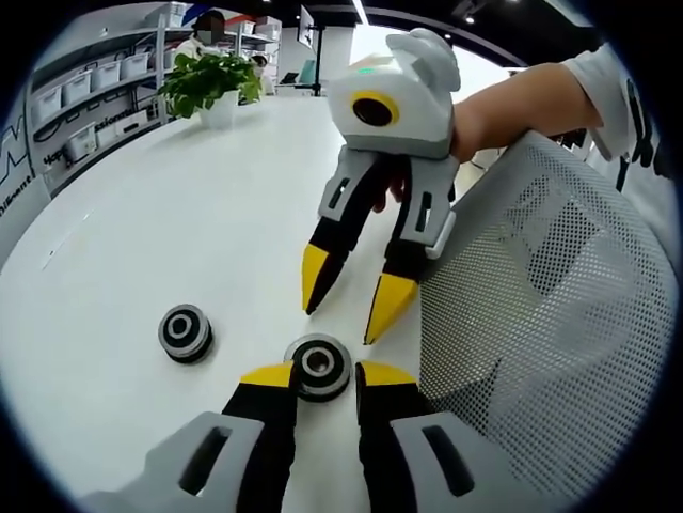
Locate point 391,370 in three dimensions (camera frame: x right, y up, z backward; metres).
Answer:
(0.025, -0.051, -0.095)

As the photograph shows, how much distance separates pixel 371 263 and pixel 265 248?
0.106 metres

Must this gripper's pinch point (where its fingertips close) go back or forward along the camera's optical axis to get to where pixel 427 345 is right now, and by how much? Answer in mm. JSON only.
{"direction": "forward", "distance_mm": 55}

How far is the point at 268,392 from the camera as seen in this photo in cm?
7.3

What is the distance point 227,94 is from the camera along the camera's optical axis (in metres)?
0.518

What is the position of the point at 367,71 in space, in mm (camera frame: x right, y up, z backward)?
(15, 99, -87)

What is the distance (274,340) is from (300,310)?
3.2 centimetres

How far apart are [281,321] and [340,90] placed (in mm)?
160

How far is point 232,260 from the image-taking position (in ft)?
0.655

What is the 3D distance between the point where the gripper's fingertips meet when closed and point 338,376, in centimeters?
1.4

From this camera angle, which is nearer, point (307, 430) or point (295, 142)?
point (307, 430)

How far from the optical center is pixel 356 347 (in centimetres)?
15.7

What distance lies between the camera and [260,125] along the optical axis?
0.578 m

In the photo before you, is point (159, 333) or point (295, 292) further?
point (295, 292)

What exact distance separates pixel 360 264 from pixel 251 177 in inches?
9.02

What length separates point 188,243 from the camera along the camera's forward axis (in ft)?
0.682

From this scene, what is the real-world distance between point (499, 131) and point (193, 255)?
0.335 metres

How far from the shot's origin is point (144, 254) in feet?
0.612

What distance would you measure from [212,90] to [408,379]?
2.560 feet

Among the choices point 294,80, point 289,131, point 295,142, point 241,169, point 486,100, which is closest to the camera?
point 486,100

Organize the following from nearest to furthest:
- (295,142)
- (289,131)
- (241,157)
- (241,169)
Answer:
(241,169), (241,157), (295,142), (289,131)

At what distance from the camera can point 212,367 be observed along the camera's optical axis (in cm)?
12.9

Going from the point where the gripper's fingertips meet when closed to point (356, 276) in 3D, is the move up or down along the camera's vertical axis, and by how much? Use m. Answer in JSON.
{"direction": "up", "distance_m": 0.044}

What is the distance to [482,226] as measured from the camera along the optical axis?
18.7 centimetres

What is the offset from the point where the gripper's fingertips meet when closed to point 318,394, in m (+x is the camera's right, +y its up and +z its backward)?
(-0.015, -0.020, 0.000)

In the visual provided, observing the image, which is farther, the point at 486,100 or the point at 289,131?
the point at 289,131

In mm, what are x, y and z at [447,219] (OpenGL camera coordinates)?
(65, 24, -123)
